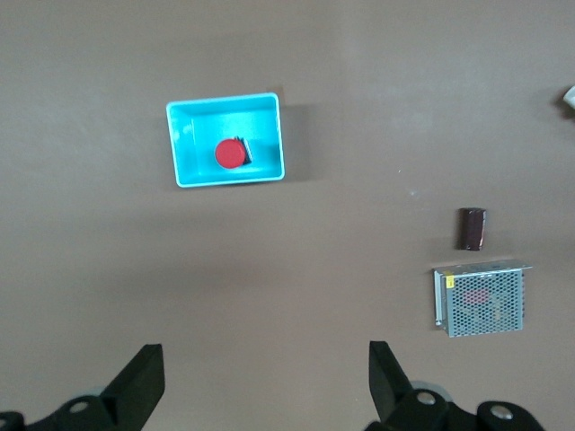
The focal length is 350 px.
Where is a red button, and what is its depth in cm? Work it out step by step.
Location: (230, 150)
Edges: (216, 153), (245, 153)
Size in pixels = 245 - 216 = 29 px
Actual size ~ 3.8 cm
Distance = focal length * actual size / size in pixels = 350 * 3.8 / 29 = 45.9 cm
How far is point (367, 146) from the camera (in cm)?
51.1
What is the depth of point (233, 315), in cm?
56.8
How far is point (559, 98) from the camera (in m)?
0.489
